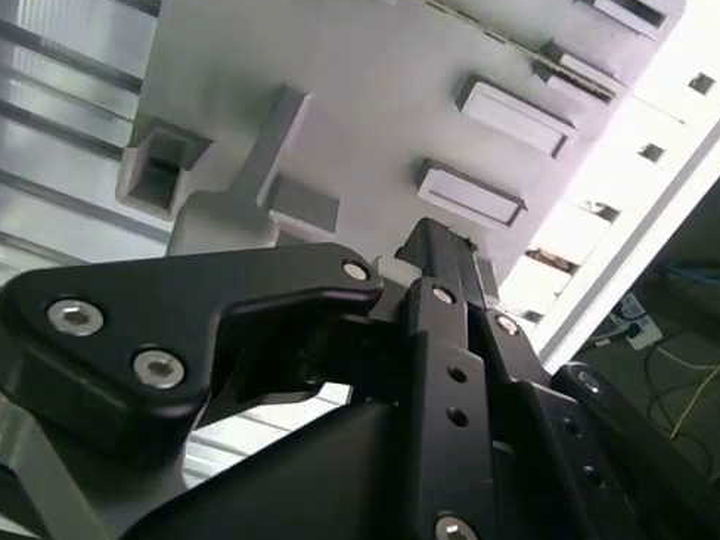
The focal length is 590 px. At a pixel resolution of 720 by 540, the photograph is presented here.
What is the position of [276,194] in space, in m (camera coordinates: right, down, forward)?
(-0.041, -0.037, 0.293)

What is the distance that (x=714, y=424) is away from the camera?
154.5cm

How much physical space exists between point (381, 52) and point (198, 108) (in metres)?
0.095

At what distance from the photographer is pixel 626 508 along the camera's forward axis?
3.13 inches

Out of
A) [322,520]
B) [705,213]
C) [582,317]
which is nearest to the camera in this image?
[322,520]

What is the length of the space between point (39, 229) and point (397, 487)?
0.333 metres

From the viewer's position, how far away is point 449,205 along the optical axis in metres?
0.304

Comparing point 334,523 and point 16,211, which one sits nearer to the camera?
point 334,523

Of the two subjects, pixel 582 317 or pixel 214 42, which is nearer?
pixel 214 42

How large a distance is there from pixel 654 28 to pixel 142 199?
24.2 cm

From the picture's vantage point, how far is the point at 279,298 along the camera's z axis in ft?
0.326

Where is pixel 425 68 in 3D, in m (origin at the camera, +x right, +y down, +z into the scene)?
(0.031, -0.096, 0.279)

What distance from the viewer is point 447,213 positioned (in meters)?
0.318

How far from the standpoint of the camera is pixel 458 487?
7.2cm

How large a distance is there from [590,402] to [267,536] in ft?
0.243

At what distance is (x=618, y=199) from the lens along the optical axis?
319 mm

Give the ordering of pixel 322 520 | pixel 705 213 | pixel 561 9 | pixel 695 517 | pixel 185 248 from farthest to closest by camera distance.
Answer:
1. pixel 705 213
2. pixel 561 9
3. pixel 185 248
4. pixel 695 517
5. pixel 322 520

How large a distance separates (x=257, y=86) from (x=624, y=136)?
7.47 inches

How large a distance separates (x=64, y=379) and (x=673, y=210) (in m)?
0.331

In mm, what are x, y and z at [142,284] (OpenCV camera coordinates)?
(-32, 2, 87)

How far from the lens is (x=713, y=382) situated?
1454mm

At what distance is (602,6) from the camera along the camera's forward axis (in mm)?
240

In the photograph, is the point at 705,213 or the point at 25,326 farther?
the point at 705,213
